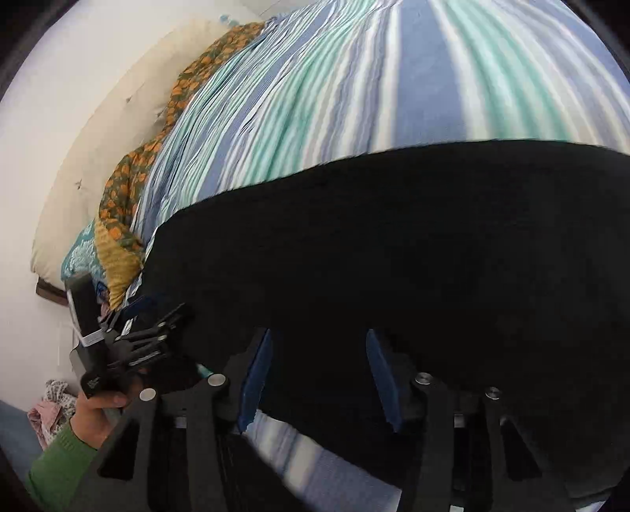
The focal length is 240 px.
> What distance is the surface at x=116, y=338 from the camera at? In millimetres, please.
Roughly 205 millimeters.
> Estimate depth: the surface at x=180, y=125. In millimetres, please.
Roughly 584 millimeters.
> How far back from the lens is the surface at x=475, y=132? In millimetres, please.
Roughly 101 millimeters.
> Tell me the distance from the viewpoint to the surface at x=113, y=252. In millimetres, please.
Roughly 473 millimeters.
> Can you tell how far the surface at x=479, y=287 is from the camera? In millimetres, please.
Roughly 89 millimeters.
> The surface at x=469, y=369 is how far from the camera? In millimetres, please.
Roughly 83 millimeters.
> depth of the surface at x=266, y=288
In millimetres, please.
Roughly 174 millimeters.
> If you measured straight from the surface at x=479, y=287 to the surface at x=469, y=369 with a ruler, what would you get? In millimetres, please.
Roughly 36 millimeters.
